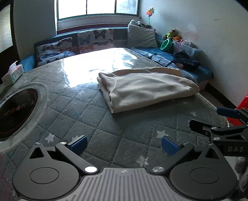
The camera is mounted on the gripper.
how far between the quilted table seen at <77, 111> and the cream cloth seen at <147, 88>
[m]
Around 0.180 metres.
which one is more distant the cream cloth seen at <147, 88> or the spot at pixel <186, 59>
Looks like the spot at pixel <186, 59>.
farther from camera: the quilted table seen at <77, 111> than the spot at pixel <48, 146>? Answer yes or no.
yes
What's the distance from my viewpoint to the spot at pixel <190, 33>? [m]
It's 1.428 metres away.
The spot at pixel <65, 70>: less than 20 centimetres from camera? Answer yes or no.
no
